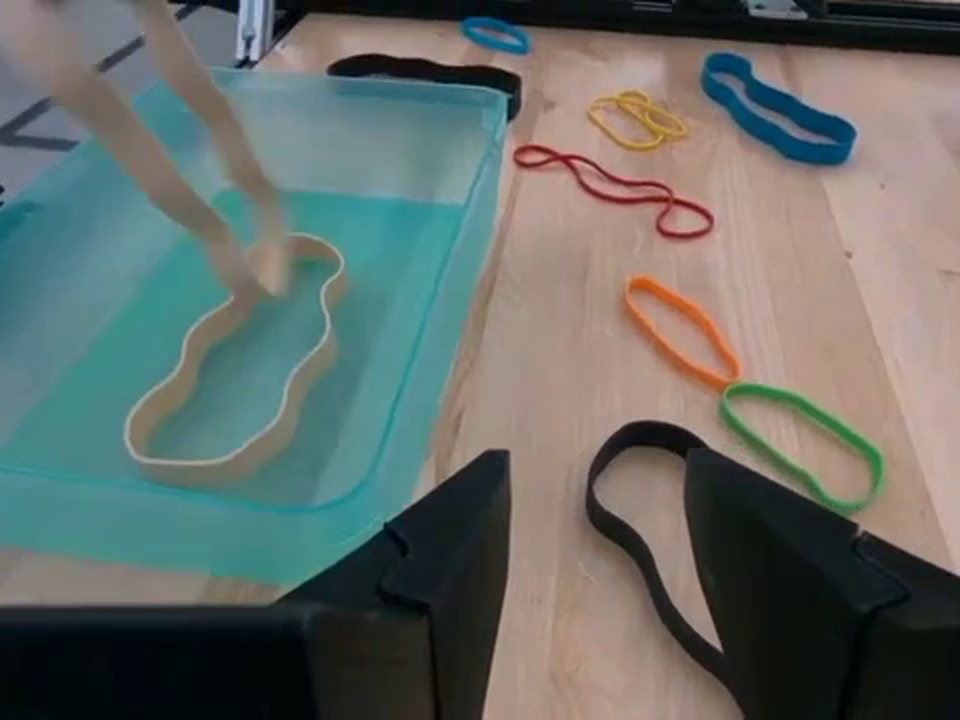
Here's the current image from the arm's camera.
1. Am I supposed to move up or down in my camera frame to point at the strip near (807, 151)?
I'd say up.
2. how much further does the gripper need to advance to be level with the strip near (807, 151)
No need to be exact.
That'd be 342 millimetres.
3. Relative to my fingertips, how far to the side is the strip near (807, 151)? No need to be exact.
Roughly 165 millimetres to the right.
